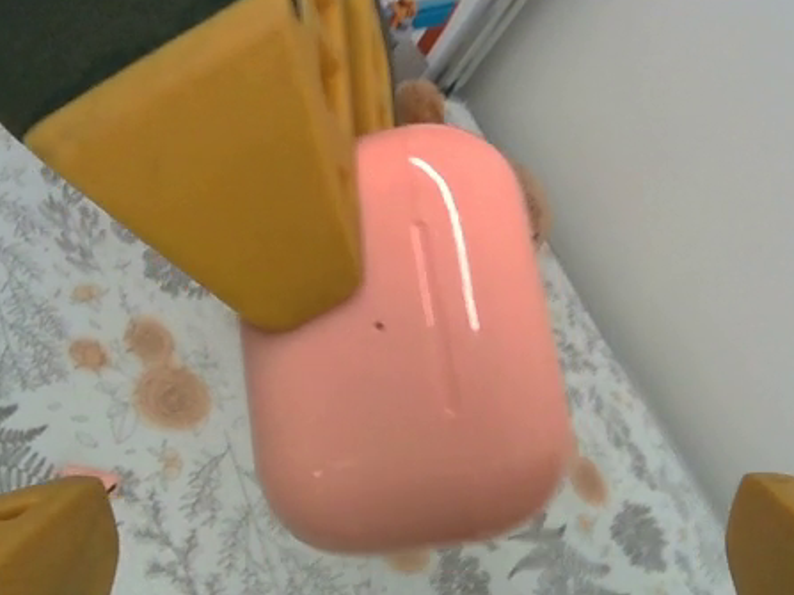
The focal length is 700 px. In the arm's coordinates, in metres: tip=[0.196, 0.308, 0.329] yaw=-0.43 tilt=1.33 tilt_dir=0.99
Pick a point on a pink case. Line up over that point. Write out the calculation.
Pink case: pixel (409, 416)
Spot straight below the gripper: (421, 511)
Offset right in the image ≈ -0.008 m
Offset up in the image ≈ 0.007 m
Image right, in the arm's axes = (cos(yaw), sin(yaw)) = (cos(-0.43), sin(-0.43)) = (0.909, -0.417)
Image up, in the arm's axes = (-sin(yaw), cos(yaw)) = (0.417, 0.909)
Move = offset right × image right + offset up × image up = -0.008 × (0.909, -0.417) + 0.007 × (0.417, 0.909) = (-0.004, 0.010) m
Target = tip + move = (0.196, 0.308) + (-0.004, 0.010) = (0.192, 0.318) m
Distance to move = √((-0.004)² + 0.010²) = 0.011 m
Already lined up (within 0.02 m)? 0.011 < 0.02, so yes
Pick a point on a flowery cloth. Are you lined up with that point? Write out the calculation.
Flowery cloth: pixel (27, 341)
Spot straight below the gripper: (421, 511)
Offset right in the image ≈ -0.083 m
Offset up in the image ≈ 0.220 m
Image right, in the arm's axes = (cos(yaw), sin(yaw)) = (cos(-0.43), sin(-0.43)) = (0.909, -0.417)
Image up, in the arm's axes = (-sin(yaw), cos(yaw)) = (0.417, 0.909)
Move = offset right × image right + offset up × image up = -0.083 × (0.909, -0.417) + 0.220 × (0.417, 0.909) = (0.016, 0.235) m
Target = tip + move = (0.196, 0.308) + (0.016, 0.235) = (0.212, 0.543) m
Distance to move = √(0.016² + 0.235²) = 0.236 m
Lined up (within 0.02 m)? 0.236 ≥ 0.02, so no
